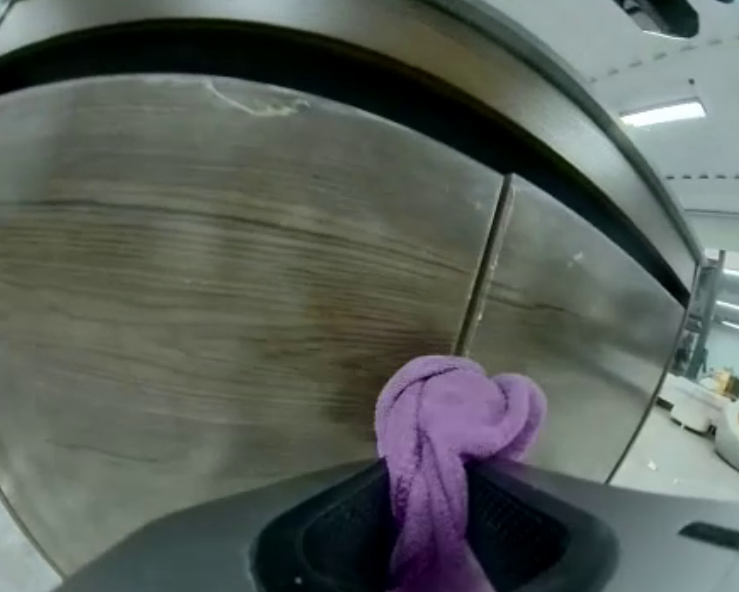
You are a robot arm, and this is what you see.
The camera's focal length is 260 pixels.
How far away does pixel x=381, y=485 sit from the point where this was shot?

The camera sees pixel x=381, y=485 at a depth of 7.6 centimetres.

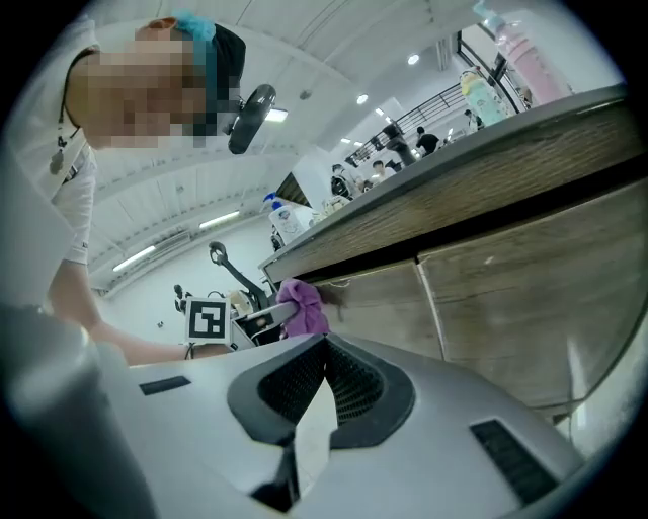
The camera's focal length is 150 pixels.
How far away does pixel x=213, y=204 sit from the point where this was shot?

The camera sees pixel x=213, y=204 at a depth of 334.5 centimetres.

